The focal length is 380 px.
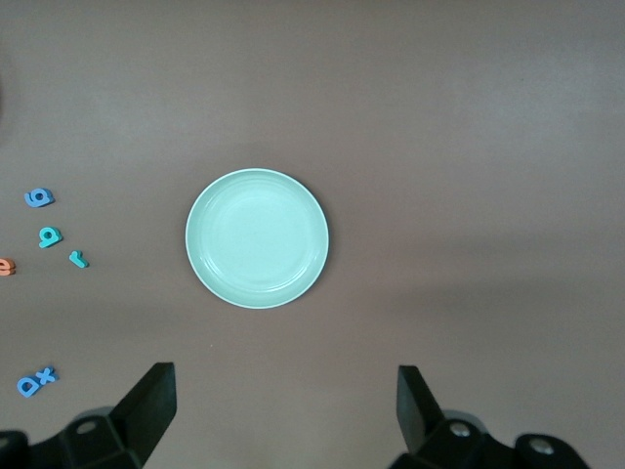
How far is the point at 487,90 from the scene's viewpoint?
509 mm

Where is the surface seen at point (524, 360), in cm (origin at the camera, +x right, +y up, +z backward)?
(32.4, -19.1, -57.8)

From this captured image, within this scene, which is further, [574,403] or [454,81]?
[574,403]

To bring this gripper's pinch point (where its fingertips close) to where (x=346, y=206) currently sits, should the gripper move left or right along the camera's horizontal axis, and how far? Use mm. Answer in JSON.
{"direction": "right", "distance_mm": 55}

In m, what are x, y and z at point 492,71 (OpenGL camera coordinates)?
(0.239, 0.221, -0.505)

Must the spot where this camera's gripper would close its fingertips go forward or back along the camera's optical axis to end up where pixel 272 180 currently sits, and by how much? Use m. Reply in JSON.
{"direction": "forward", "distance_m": 0.355}

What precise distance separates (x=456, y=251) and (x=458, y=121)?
0.183 m

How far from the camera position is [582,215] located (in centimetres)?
53.8

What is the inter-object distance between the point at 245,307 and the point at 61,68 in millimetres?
414

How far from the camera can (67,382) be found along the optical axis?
0.596 meters

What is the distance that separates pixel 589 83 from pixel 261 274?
1.715 feet

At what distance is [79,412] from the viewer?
60.6cm

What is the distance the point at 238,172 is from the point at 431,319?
0.353 m

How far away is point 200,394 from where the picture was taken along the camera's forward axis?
1.957 feet

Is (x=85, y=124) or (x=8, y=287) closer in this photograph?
(x=85, y=124)

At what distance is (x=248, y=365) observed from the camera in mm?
586

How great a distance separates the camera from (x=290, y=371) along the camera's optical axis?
586mm

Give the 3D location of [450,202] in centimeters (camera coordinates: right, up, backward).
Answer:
(19.3, 4.7, -53.7)

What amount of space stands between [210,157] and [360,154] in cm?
21.0

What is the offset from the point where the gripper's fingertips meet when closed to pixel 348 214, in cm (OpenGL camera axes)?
(5.8, 9.1, -37.8)

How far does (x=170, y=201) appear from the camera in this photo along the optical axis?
54.1cm

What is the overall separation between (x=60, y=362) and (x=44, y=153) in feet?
1.053

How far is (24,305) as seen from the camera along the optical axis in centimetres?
57.2

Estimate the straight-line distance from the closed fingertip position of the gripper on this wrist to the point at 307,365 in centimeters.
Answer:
44.4

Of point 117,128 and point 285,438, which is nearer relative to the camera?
point 117,128
